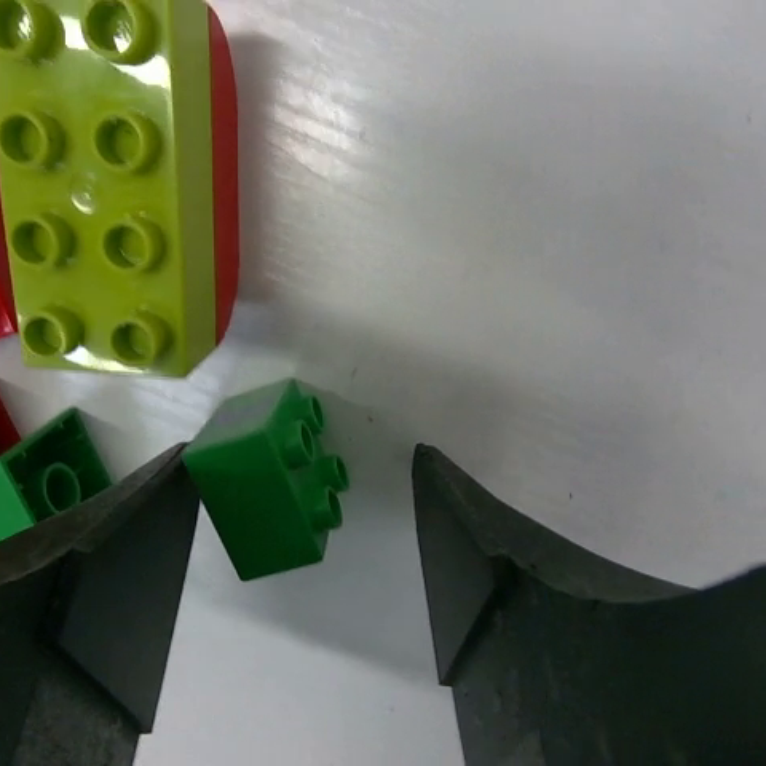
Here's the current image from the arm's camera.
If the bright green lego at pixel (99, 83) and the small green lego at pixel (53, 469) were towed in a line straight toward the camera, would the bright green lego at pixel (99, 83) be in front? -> yes
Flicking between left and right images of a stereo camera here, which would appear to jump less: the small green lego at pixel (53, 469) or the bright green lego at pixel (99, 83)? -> the small green lego
